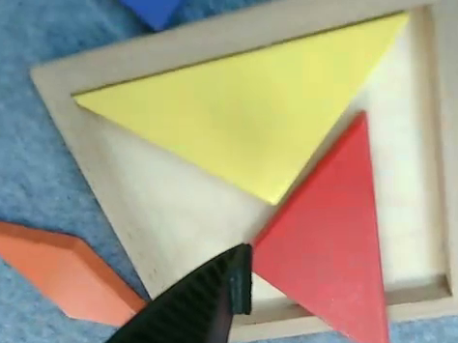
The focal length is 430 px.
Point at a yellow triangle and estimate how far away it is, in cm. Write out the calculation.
Pixel: (251, 118)
Edges: (240, 53), (277, 202)
Apparent span = √((277 - 240)² + (202 - 53)²) = 154 px
True span ≈ 4.8 cm
Distance from the camera = focal length · true span / apparent span = 430 · 4.8 / 154 = 13.4 cm
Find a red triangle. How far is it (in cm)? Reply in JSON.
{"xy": [334, 244], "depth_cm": 14.8}
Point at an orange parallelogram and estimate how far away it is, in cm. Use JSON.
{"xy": [54, 268], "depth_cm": 16.7}
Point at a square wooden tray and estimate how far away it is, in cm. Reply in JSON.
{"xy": [453, 138], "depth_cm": 12.6}
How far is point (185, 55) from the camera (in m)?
0.120
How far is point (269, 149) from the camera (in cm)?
13.2
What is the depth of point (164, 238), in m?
0.165
